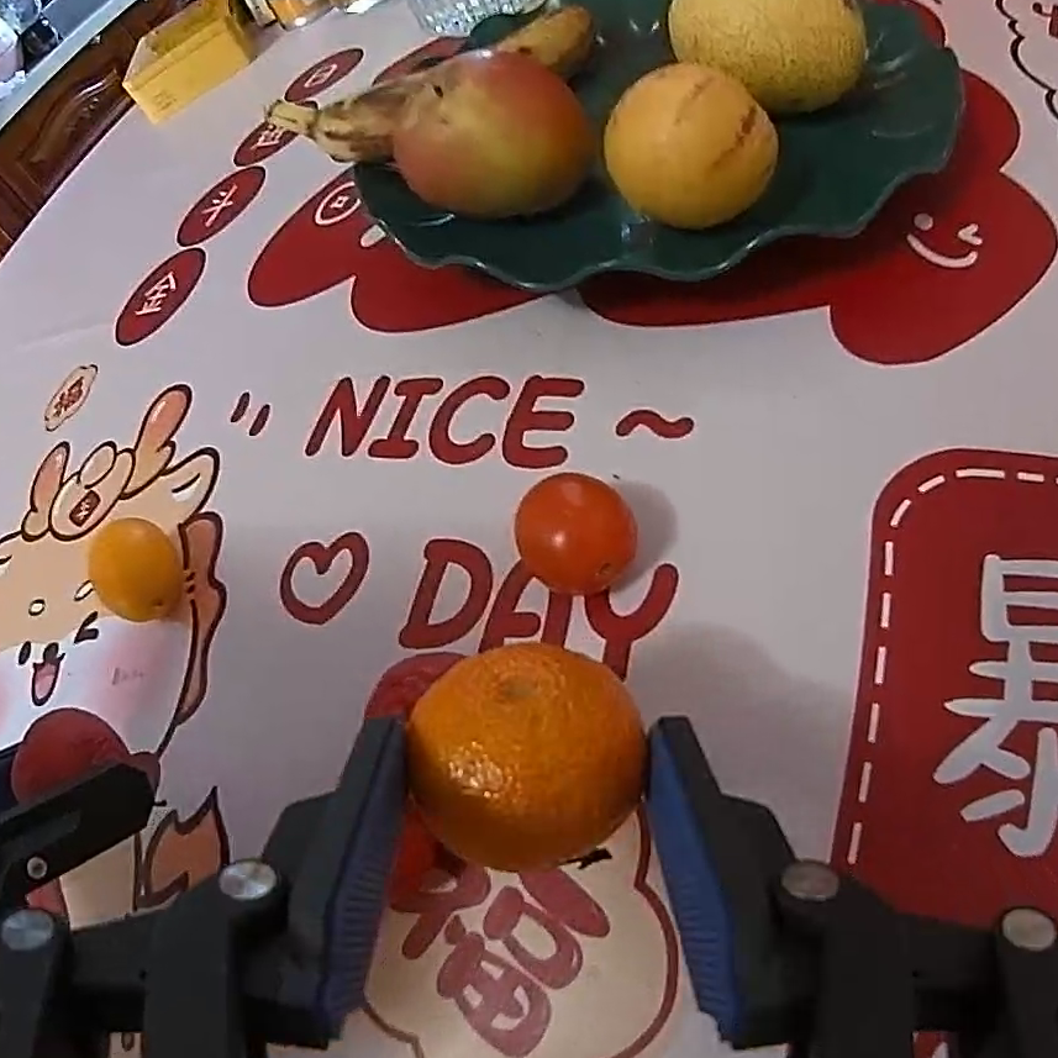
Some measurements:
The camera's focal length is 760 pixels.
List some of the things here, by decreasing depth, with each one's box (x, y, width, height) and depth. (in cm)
yellow banana: [268, 6, 326, 157], 25.6 cm
round orange fruit: [86, 517, 100, 105], 21.2 cm
red tomato: [515, 473, 123, 122], 17.0 cm
round orange fruit: [406, 643, 240, 229], 10.7 cm

